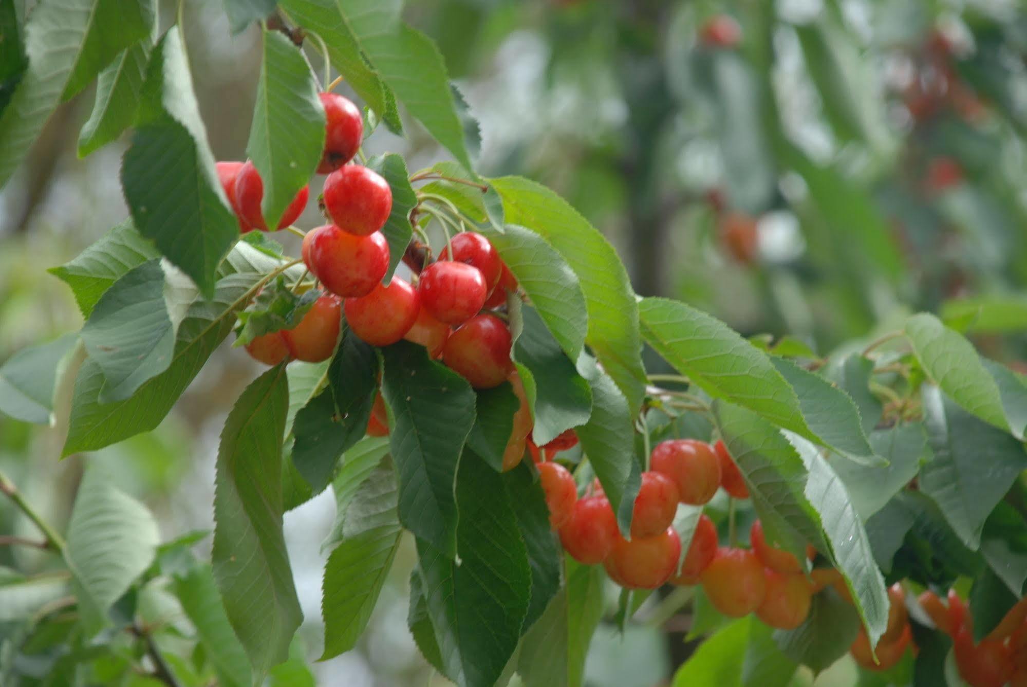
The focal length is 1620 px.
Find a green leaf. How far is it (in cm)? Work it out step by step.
Position in the image: (254, 523)
Edges: (254, 381), (260, 674)
Size in pixels = sqrt((260 - 254)**2 + (674 - 381)**2) = 293 px
Actual size ~ 8.5 cm
Distance from the camera = focal length * actual size / size in pixels = 1620 * 8.5 / 293 = 47.0 cm
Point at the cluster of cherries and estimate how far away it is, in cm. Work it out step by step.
Position in the image: (368, 263)
Edges: (220, 164), (522, 389)
Size in pixels = sqrt((522 - 220)**2 + (389 - 164)**2) = 377 px
Actual size ~ 10.4 cm
Distance from the camera = focal length * actual size / size in pixels = 1620 * 10.4 / 377 = 44.7 cm
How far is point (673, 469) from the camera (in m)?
0.513
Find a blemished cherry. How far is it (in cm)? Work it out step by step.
Position in the image: (348, 261)
Edges: (310, 248), (386, 271)
Size in pixels = sqrt((386 - 310)**2 + (271 - 248)**2) = 79 px
Actual size ~ 2.1 cm
Distance from the camera = focal length * actual size / size in pixels = 1620 * 2.1 / 79 = 43.1 cm
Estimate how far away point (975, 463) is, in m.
0.524
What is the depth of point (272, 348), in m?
0.464
